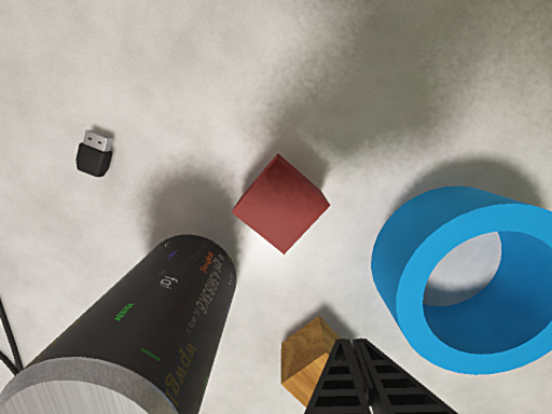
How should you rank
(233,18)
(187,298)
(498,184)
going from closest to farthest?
(187,298) < (233,18) < (498,184)

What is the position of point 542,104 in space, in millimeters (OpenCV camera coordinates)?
(164, -63, 179)

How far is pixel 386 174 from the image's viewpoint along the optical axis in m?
0.192

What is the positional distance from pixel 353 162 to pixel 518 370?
0.701 ft

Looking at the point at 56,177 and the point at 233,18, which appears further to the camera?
the point at 56,177

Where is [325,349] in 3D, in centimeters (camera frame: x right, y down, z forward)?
(3.1, 9.1, 18.7)

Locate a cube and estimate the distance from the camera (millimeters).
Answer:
(306, 358), 193 millimeters

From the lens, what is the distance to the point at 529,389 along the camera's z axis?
0.234m

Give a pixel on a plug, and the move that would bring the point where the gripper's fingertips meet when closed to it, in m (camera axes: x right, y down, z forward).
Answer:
(94, 153), offset (-0.138, -0.078, 0.089)

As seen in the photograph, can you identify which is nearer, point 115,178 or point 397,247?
point 397,247

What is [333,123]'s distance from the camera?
18.5 centimetres

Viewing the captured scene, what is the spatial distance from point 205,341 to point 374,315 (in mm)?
139

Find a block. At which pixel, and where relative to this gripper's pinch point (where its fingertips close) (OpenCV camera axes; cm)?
[280, 204], offset (-2.1, -4.6, 6.6)

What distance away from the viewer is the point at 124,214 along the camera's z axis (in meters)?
0.204

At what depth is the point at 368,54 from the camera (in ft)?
0.572

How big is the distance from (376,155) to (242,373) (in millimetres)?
197

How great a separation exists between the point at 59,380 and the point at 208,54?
0.171 m

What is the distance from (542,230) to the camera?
150mm

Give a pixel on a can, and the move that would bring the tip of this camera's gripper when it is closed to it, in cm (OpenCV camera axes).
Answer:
[137, 340], offset (-7.3, 0.3, 1.1)

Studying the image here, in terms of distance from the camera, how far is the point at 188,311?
132 mm

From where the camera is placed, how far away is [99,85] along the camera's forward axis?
182 millimetres
